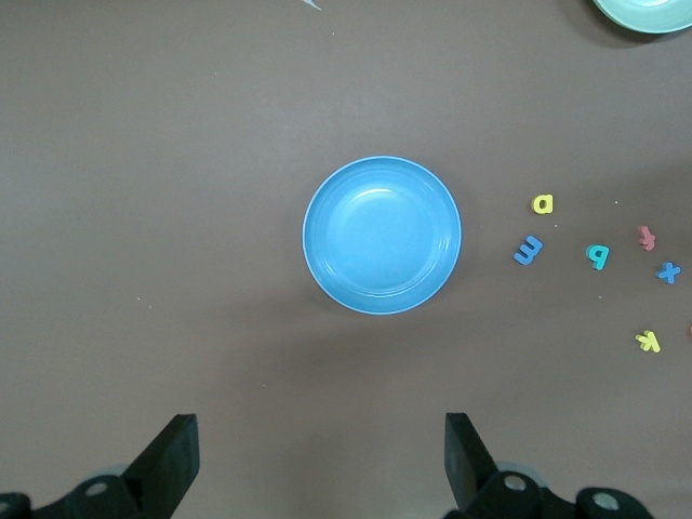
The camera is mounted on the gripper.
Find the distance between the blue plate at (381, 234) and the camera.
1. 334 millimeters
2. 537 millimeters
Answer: 2
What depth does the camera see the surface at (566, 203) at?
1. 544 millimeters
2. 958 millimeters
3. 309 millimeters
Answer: 1
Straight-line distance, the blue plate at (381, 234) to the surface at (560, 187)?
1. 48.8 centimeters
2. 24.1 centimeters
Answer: 2
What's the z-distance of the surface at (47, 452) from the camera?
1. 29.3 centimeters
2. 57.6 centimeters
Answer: 2
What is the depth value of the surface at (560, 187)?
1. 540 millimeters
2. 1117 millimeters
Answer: 1
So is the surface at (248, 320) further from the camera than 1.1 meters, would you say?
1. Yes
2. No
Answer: 2
